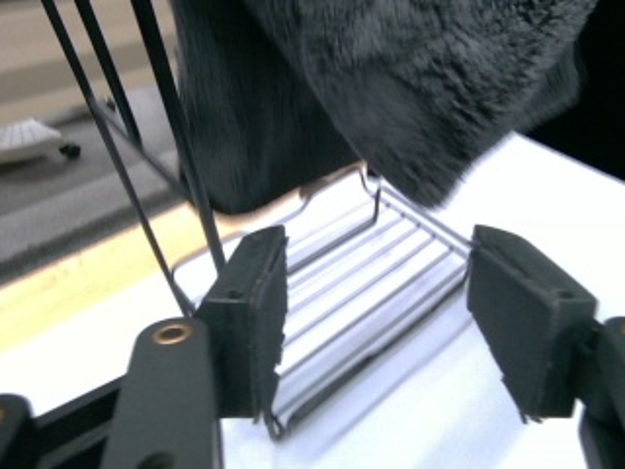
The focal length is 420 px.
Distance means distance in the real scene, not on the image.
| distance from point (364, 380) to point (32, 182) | 1.600 meters |
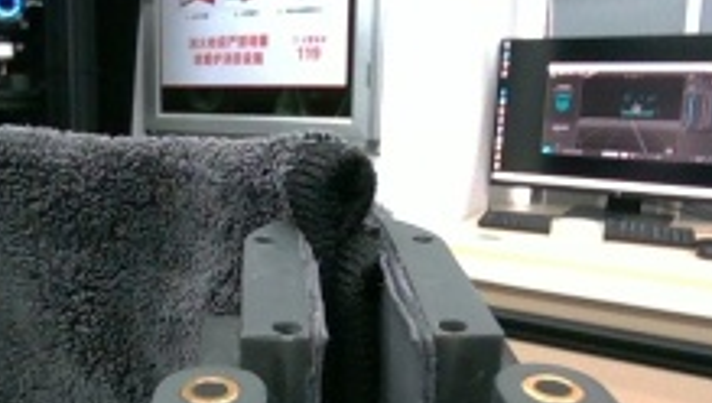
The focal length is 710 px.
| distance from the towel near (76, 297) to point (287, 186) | 0.071 meters |
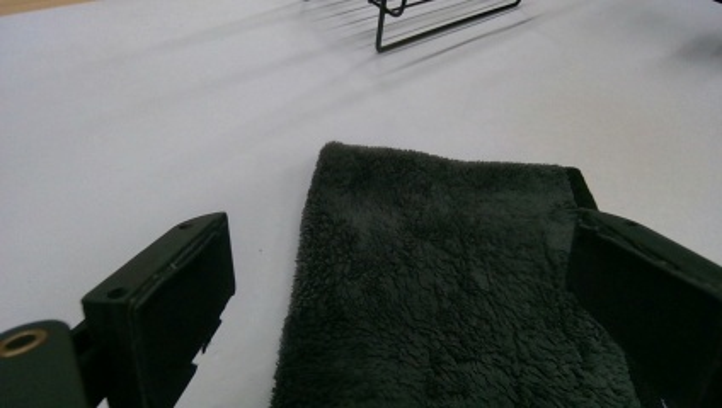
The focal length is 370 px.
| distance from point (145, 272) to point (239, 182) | 0.132 meters |
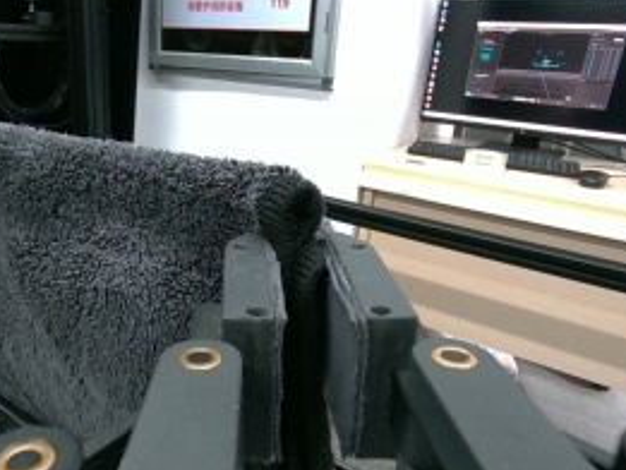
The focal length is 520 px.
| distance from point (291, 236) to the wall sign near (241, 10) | 1.459 meters |
